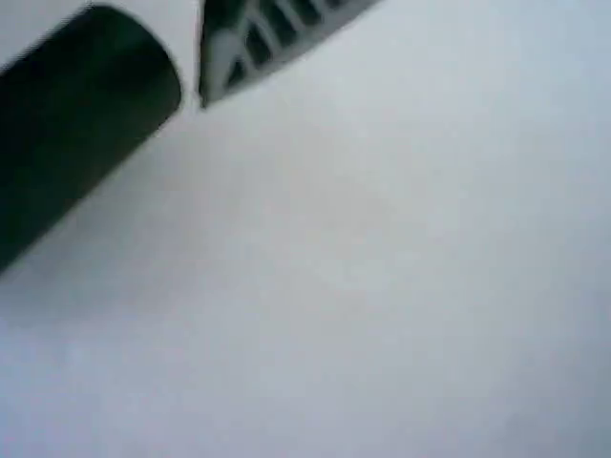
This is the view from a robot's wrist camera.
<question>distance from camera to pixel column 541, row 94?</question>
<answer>Around 0.137 meters.</answer>
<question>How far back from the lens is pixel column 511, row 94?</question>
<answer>Depth: 0.138 meters.</answer>
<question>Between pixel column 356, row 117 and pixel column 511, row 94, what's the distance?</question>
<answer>It comes to 0.049 meters.</answer>
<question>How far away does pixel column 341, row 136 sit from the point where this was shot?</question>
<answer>I'd estimate 0.152 meters.</answer>
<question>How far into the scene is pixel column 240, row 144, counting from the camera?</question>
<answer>Approximately 0.158 meters.</answer>
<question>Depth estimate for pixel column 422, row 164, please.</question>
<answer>0.152 meters, roughly.</answer>
